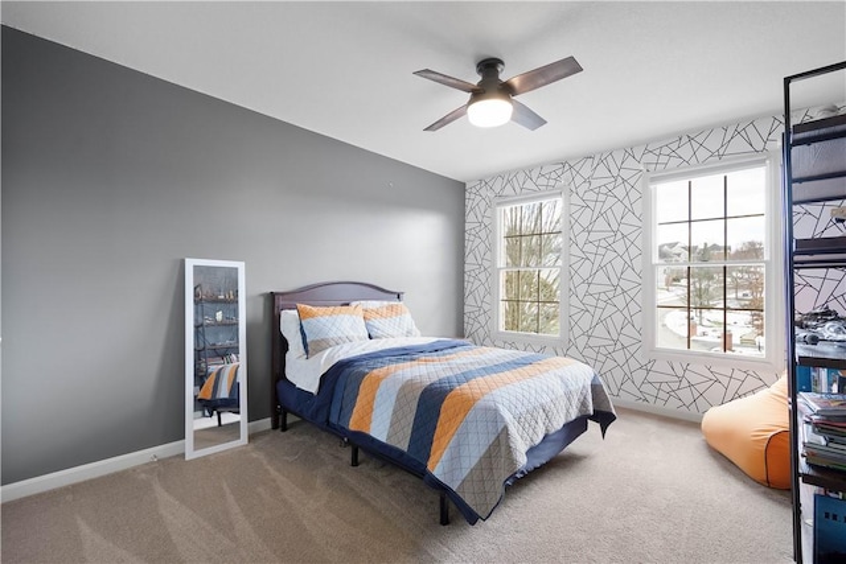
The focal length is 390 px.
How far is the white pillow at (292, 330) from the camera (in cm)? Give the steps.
Opposite edges: (286, 309), (296, 358)
Actual span: about 39.5 cm
Apparent span = sqrt((296 - 286)^2 + (358 - 309)^2) = 50 px
Depth = focal length * actual span / apparent span = 390 * 39.5 / 50 = 308.1 cm
